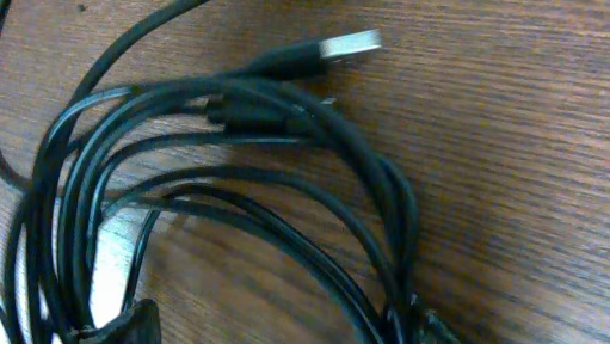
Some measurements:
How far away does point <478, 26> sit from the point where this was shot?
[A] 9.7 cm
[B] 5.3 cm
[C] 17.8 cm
A
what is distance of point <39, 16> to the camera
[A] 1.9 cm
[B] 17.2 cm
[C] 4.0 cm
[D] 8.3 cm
B
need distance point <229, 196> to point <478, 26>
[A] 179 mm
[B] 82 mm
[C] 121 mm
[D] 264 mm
B
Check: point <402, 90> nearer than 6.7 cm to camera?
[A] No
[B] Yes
A
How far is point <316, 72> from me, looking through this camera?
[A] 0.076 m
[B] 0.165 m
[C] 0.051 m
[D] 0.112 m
D
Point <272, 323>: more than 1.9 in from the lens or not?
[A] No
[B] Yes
B
